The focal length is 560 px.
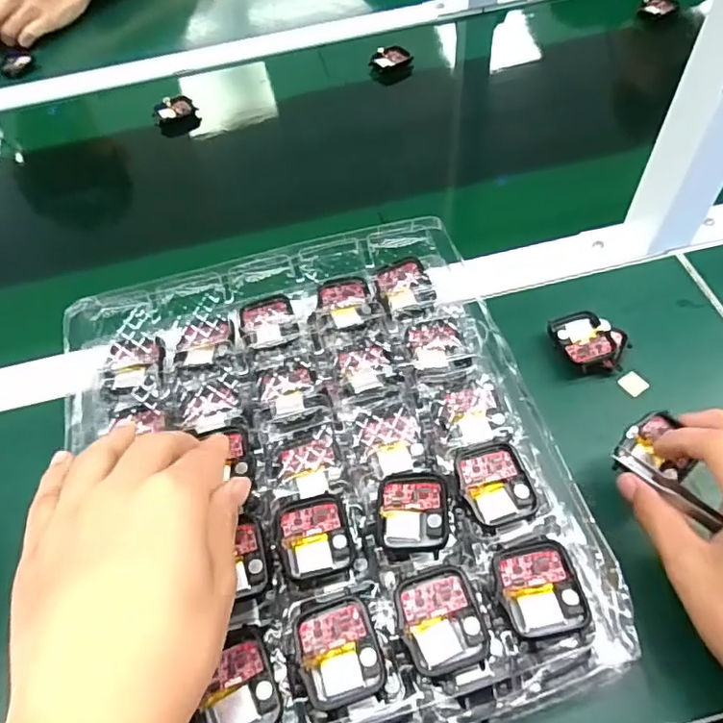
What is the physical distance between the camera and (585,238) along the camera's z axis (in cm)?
47.4

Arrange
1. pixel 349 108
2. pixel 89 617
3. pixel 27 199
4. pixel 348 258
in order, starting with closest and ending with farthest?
pixel 89 617 < pixel 348 258 < pixel 349 108 < pixel 27 199

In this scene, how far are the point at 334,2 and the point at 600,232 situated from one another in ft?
1.748

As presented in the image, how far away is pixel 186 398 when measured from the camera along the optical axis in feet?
1.155

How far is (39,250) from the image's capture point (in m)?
1.087

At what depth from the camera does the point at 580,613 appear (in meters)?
0.259

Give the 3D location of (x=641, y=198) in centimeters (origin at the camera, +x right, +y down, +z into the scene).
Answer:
(22.3, -12.9, 44.8)

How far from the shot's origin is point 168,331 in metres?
0.379

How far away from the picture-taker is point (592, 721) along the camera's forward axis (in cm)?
30.1

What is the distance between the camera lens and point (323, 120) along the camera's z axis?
78.7 cm

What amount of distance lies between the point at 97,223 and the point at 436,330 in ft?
3.272

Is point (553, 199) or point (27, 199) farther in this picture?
point (27, 199)

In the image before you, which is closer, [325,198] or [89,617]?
[89,617]

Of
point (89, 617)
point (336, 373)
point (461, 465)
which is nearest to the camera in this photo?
point (89, 617)

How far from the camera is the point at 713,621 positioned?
0.266 meters

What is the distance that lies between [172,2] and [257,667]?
991mm

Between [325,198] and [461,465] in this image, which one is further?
[325,198]

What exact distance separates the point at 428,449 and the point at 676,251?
295 mm

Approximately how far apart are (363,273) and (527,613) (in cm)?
23.7

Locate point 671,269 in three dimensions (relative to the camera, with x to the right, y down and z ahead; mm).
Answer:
(252, -75, 458)

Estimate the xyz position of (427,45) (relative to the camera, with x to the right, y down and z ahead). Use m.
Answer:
(0.087, -0.416, 0.742)

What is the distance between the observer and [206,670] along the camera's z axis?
211mm

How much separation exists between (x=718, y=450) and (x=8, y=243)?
118.7cm
